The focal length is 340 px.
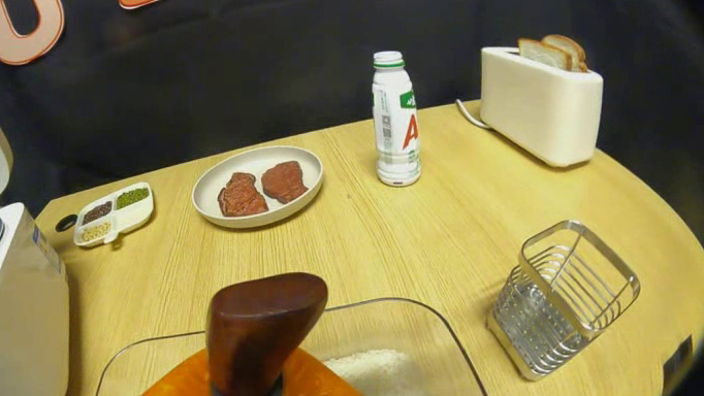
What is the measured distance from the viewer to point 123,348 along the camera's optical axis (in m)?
0.272

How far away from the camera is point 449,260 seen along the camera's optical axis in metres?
0.364

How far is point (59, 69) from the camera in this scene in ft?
1.680

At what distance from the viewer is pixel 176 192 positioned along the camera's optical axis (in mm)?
581

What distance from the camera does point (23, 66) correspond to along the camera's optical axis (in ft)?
1.506

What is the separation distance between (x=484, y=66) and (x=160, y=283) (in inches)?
26.58

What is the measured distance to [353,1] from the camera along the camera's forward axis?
2.091 ft

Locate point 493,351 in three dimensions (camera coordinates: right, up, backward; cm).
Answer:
(14.3, -15.1, -25.5)

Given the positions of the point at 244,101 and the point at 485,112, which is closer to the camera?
the point at 485,112

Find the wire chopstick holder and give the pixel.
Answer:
(562, 299)

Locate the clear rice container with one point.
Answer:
(407, 366)

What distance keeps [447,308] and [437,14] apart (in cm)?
74.4

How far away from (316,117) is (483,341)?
2.242 feet

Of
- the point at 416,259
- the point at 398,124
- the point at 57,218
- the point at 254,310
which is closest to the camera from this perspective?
the point at 254,310

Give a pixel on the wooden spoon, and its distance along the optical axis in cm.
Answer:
(262,330), 7.8 cm

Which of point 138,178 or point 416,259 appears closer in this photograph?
point 416,259

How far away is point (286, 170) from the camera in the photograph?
0.553 metres

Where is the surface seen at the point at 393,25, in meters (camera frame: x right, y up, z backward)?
(0.133, 0.454, -0.693)

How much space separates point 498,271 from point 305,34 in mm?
649

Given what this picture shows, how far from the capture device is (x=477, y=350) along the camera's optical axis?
26.0 cm
